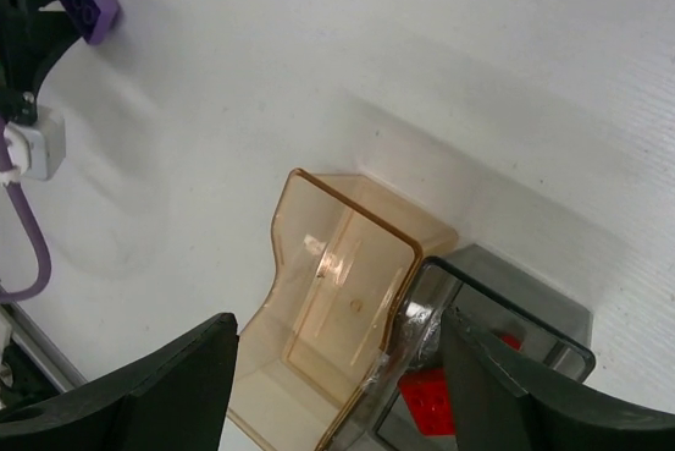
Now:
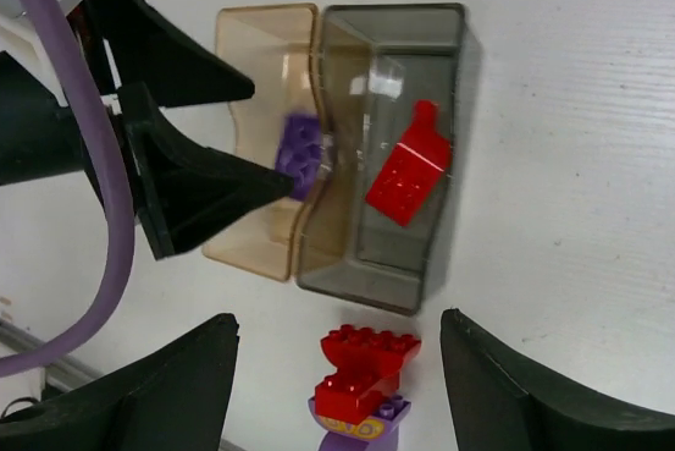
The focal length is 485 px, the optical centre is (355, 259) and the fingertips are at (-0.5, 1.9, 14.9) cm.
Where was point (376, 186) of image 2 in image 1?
[414, 387]
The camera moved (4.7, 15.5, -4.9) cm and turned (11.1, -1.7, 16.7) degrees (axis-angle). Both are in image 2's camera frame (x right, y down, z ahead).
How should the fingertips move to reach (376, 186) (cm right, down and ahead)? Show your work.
Match in image 1: (414, 387)
Lens distortion: small
With the camera's turn undone = (414, 387) rotated by (-11.1, 1.7, -16.7) degrees = (484, 467)
Disparity in y = 467 - 186 = 281 px
Pixels from centre = 467 - 259 = 208 px
Depth = (focal length * move down - pixels from centre * move ahead) / disparity = (485 * 15.5 - 208 * (-4.9)) / 281 = (7517.5 - (-1019.2)) / 281 = 8536.7 / 281 = 30.4 cm
Right of the camera = (x - centre x) * depth / focal length = (376 - 355) * 30.4 / 485 = 1.3 cm
Down from the camera = (y - centre y) * depth / focal length = (186 - 259) * 30.4 / 485 = -4.6 cm
Offset = (right, down, depth) - fingertips = (1.3, -4.6, 30.4) - (-0.5, 1.9, 14.9) = (1.8, -6.5, 15.5) cm
If I closed now, would that point be between the fingertips? no
